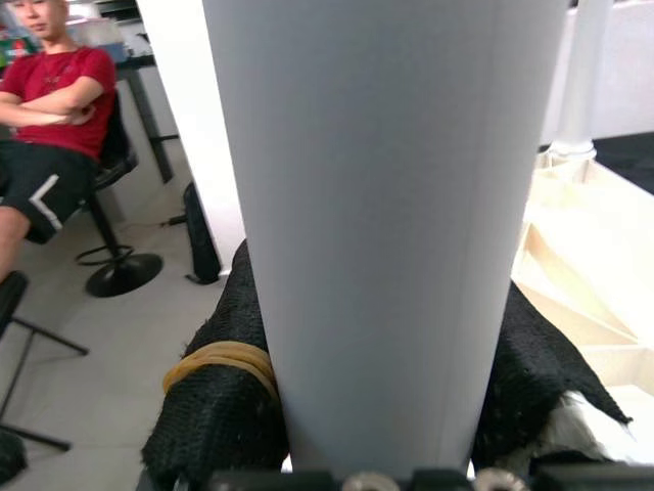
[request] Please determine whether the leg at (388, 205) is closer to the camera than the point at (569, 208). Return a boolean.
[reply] True
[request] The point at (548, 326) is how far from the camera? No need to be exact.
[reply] Around 7 centimetres.
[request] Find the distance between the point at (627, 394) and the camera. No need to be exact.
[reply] Around 26 centimetres.
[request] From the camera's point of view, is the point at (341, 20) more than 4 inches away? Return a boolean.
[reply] False
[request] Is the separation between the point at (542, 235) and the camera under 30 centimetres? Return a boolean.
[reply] False
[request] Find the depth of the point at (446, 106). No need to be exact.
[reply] Around 5 centimetres.
